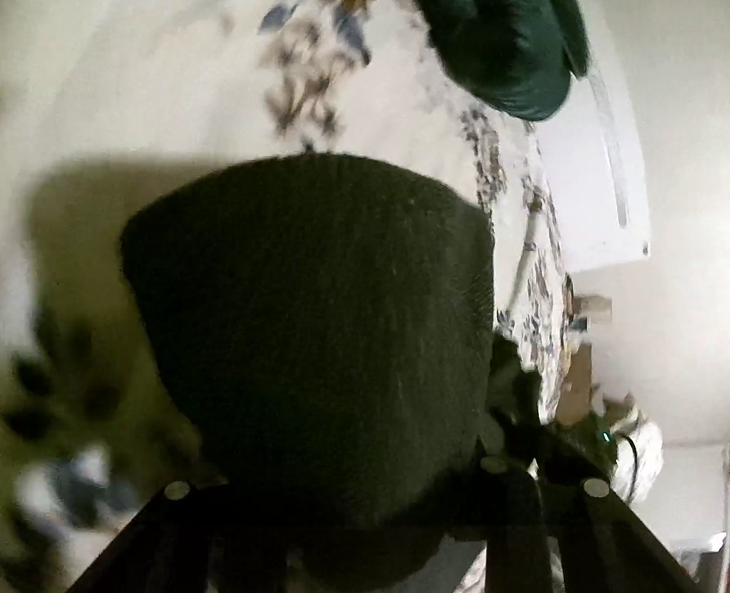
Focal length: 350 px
**Question:** What's the distance from my viewpoint to the point at (x=285, y=320), in m?
**Answer:** 0.075 m

**Question:** Which one is closer up, the point at (x=286, y=350) or the point at (x=655, y=443)?
**Answer:** the point at (x=286, y=350)

**Question:** Estimate how far from the lens the point at (x=621, y=233) is. In m, please.
**Answer:** 1.288 m

**Question:** So is the point at (x=425, y=23) further from the camera than 0.6 m, would you say? Return a boolean.
**Answer:** false

